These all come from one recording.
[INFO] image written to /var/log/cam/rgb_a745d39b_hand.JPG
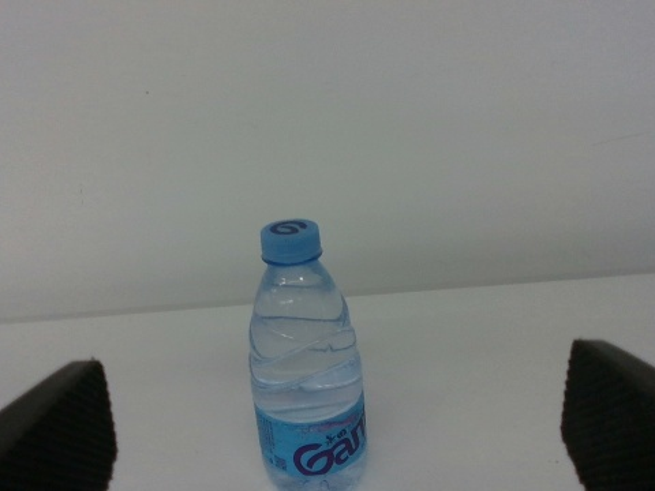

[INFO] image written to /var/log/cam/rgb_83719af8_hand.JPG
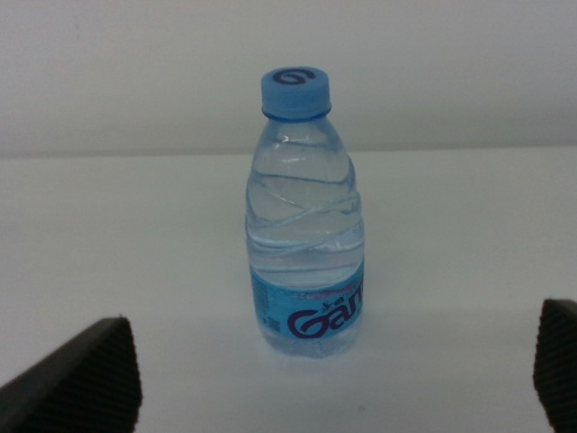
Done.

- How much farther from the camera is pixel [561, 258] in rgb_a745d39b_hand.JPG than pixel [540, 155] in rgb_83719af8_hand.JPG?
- 147 mm
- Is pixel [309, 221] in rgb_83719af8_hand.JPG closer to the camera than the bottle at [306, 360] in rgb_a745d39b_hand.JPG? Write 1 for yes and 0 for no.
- 1
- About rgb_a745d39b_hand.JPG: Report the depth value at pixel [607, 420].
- roughly 104 mm
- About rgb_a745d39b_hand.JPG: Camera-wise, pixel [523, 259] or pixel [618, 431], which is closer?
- pixel [618, 431]
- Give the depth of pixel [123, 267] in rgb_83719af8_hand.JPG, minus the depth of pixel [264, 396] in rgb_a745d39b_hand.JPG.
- 78 mm
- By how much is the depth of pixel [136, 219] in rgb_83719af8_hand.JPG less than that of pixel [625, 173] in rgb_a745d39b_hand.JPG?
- 168 mm
